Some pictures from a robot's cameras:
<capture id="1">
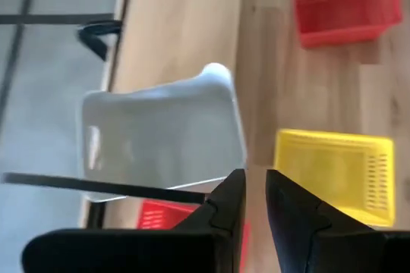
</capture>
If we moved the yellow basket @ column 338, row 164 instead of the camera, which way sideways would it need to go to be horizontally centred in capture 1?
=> left
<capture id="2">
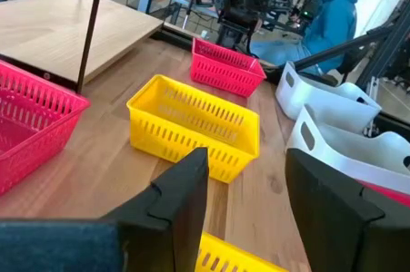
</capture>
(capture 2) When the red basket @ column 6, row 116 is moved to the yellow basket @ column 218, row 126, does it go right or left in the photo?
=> right
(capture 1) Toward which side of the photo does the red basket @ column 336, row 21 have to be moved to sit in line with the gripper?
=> left
